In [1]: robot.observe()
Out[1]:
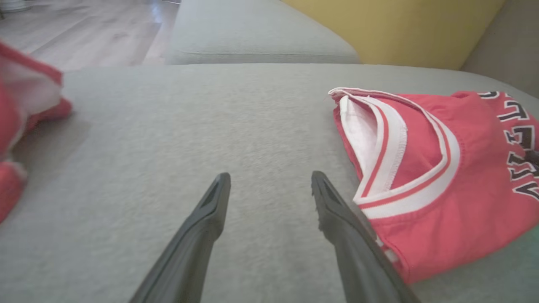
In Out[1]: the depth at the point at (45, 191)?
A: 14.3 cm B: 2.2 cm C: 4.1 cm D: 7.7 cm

A

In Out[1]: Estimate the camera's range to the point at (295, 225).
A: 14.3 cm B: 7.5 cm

A

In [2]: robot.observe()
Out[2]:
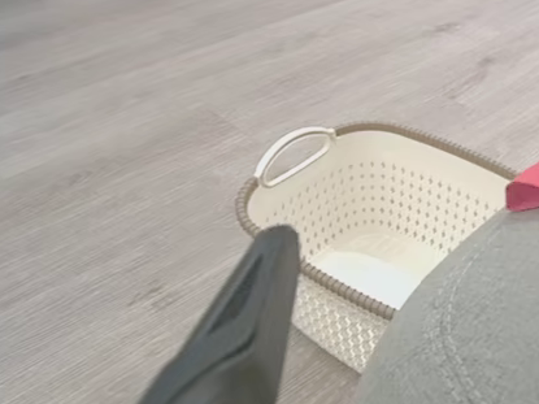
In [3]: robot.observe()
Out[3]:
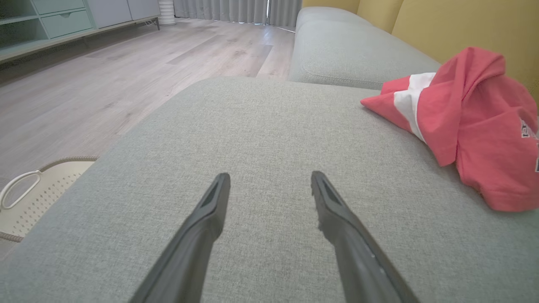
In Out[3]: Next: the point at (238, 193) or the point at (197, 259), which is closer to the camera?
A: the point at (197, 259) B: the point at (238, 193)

A

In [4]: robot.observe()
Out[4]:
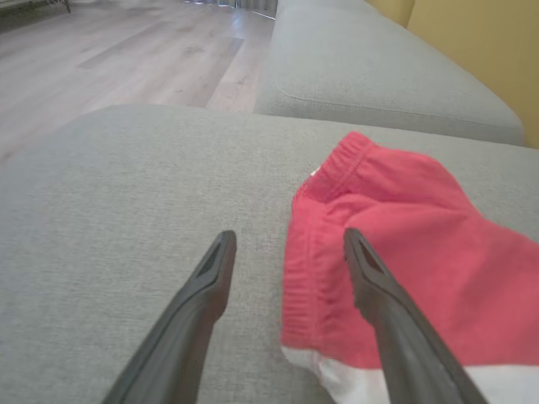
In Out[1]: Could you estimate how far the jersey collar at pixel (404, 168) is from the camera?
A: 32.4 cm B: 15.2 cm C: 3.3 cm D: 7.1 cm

B

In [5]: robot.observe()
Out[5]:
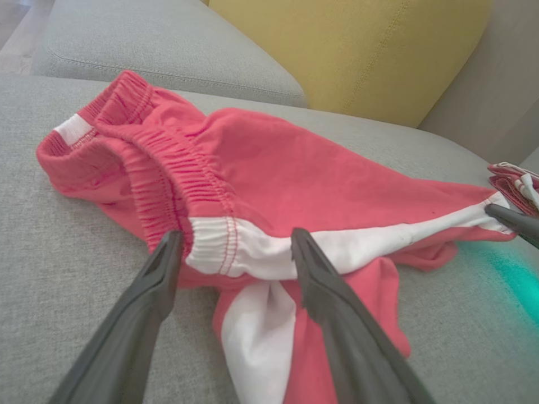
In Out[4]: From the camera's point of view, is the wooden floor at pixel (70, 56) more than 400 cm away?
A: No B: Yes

A

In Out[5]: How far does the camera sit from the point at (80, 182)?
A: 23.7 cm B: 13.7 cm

B

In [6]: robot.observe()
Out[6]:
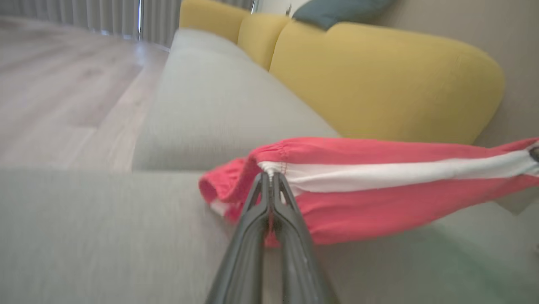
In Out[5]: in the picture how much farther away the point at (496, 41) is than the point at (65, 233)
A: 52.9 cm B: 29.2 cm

A

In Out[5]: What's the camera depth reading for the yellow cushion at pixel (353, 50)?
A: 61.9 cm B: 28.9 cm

A

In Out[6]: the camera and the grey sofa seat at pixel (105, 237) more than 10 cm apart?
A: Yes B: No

A

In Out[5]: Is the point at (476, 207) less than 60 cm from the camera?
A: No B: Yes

B

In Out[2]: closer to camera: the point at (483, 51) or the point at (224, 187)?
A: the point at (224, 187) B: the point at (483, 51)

A

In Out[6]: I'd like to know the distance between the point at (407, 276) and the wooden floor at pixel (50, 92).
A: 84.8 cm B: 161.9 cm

B

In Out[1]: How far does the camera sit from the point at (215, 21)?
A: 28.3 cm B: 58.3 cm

B

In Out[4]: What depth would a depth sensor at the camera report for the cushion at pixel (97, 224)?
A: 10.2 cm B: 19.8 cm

B

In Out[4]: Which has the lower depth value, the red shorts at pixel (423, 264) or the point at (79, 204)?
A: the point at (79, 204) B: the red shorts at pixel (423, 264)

B

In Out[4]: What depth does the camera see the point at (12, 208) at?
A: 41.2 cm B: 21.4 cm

B

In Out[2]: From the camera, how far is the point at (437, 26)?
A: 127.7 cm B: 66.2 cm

A

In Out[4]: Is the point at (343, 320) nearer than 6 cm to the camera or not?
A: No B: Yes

A

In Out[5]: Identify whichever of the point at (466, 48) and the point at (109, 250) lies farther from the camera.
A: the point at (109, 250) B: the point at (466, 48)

B

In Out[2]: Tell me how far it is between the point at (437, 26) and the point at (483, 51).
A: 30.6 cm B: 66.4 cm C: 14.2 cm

C

